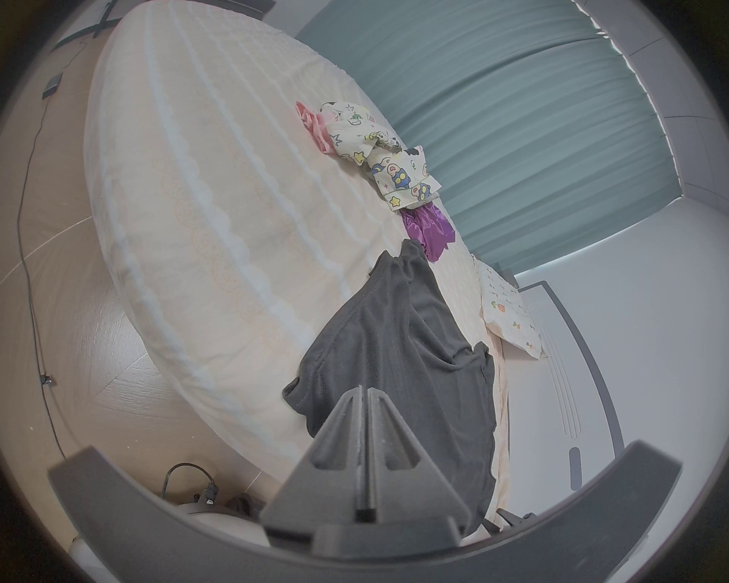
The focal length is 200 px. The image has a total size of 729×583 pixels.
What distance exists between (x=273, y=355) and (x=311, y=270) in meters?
0.085

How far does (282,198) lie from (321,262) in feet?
0.256

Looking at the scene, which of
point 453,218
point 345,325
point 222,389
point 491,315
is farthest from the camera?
point 453,218

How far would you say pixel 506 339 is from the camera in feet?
2.475

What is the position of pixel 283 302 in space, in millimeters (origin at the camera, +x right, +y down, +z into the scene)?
(-63, 8, 147)

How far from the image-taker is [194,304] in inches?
4.02

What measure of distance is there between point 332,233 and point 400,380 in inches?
7.29

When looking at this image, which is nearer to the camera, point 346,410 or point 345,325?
point 346,410

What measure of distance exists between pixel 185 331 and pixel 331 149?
1.070 feet

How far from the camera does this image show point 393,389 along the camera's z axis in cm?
19.5

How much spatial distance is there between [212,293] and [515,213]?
1859 mm

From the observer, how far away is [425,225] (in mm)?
417

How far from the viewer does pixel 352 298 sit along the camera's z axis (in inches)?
8.14

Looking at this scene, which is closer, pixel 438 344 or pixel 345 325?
pixel 345 325

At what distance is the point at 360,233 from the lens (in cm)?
26.9

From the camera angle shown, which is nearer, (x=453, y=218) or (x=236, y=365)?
(x=236, y=365)

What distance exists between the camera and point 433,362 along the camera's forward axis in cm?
28.2

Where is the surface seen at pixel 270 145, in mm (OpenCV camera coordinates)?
(-113, -177, 191)

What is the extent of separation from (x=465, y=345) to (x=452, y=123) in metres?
1.612

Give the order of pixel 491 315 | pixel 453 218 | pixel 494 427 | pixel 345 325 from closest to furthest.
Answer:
1. pixel 345 325
2. pixel 494 427
3. pixel 491 315
4. pixel 453 218

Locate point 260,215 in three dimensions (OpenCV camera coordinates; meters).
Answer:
(-0.091, -0.067, 0.155)

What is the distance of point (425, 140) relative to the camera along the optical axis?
1266 mm

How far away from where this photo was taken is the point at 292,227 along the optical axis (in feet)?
0.591
